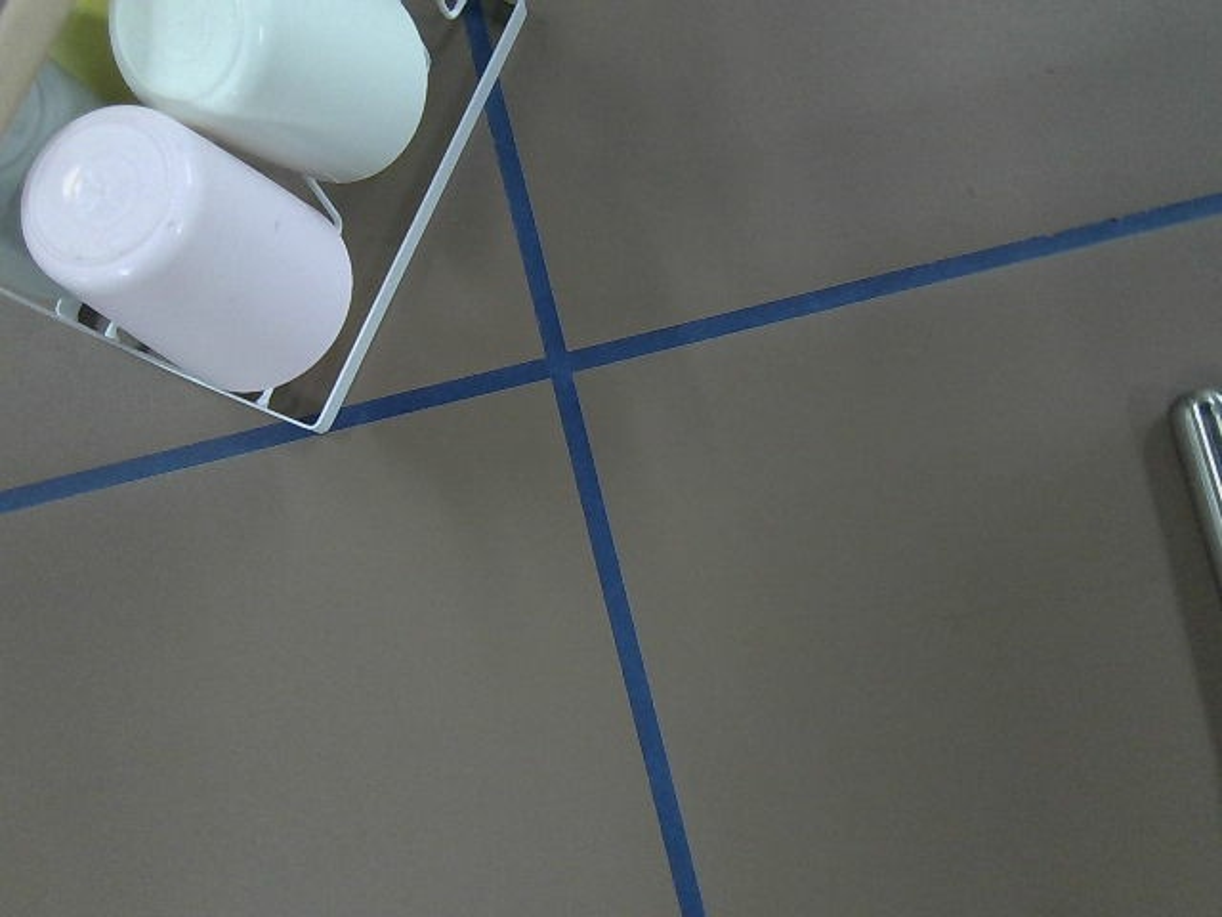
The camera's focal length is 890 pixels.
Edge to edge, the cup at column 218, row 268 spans 0.063 m.
